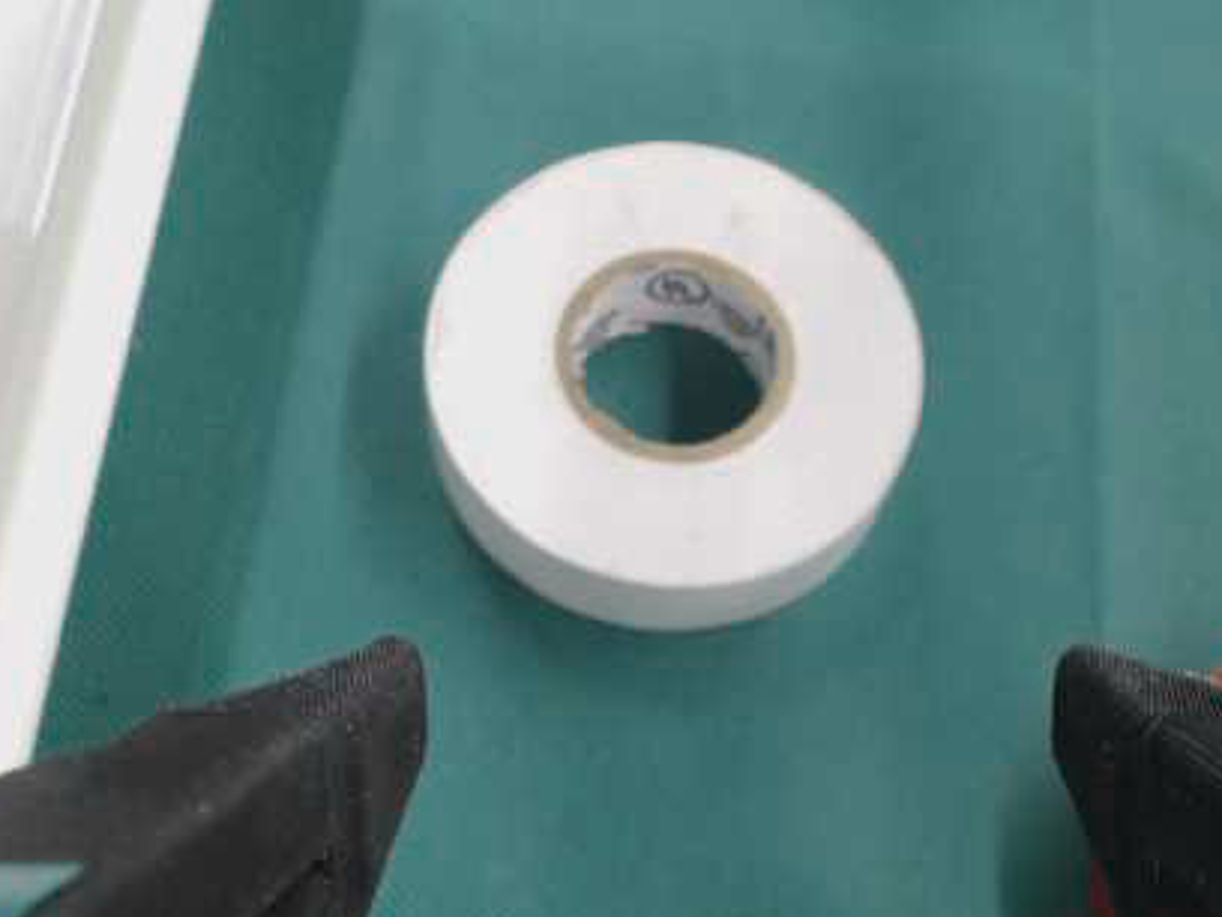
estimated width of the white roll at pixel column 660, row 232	73 millimeters
